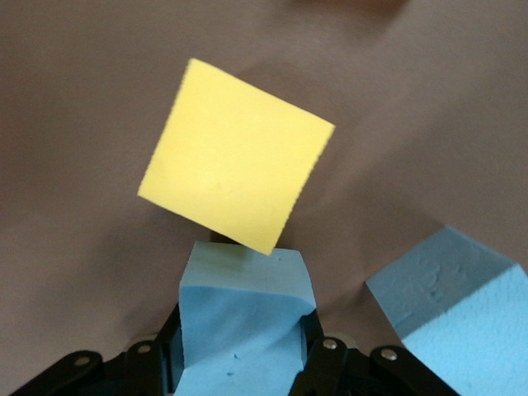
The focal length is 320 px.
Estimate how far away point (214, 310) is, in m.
0.125
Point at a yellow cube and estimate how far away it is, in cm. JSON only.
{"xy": [237, 153], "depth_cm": 12.6}
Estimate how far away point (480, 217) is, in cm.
18.7
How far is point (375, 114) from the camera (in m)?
0.178
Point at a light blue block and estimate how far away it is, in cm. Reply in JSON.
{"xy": [244, 299], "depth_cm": 12.4}
